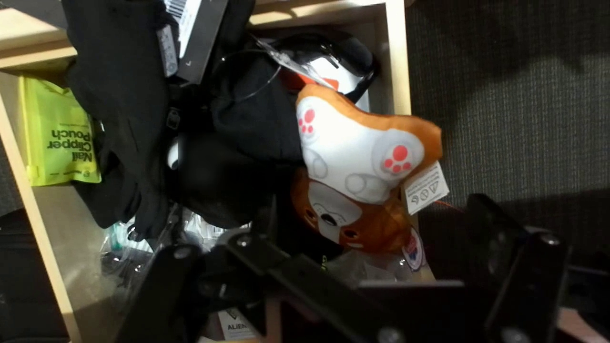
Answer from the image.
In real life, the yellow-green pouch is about 9.2 centimetres long.
